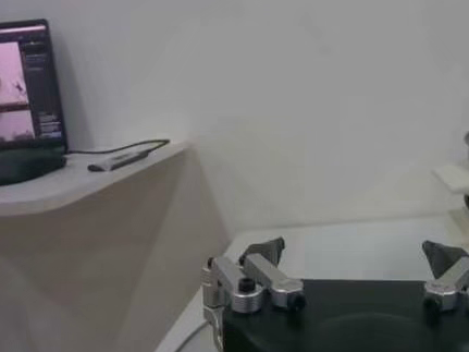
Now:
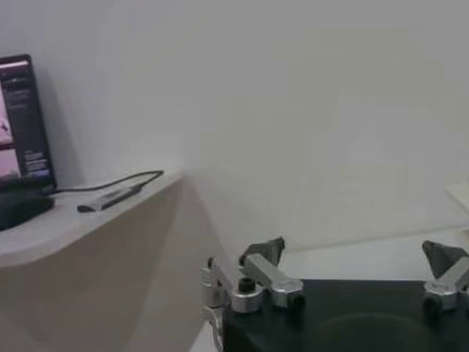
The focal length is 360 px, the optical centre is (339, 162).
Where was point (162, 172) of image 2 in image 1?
[168, 141]
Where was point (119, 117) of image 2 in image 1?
[130, 85]
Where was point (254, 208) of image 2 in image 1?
[255, 182]
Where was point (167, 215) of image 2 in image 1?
[171, 183]
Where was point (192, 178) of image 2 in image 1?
[196, 148]
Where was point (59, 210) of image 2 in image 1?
[70, 169]
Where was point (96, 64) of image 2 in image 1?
[110, 32]
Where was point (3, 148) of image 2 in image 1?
[19, 109]
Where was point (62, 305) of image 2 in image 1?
[68, 262]
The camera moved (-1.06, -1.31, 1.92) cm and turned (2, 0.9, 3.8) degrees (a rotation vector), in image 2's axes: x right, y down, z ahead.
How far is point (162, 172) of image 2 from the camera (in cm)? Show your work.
Same point in image 1: (168, 141)
Lens distortion: small
Corrected for the turn = (168, 141) rotated by (-2, -0.9, -3.8) degrees = (161, 165)
Disparity in y = 165 − 172 = -7 px, too small to triangulate
Depth ≈ 64.9 cm
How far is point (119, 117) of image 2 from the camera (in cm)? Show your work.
Same point in image 1: (130, 85)
Lens distortion: small
Corrected for the turn = (130, 85) rotated by (-2, -0.9, -3.8) degrees = (119, 112)
Disparity in y = 112 − 117 = -5 px, too small to triangulate
Depth ≈ 67.7 cm
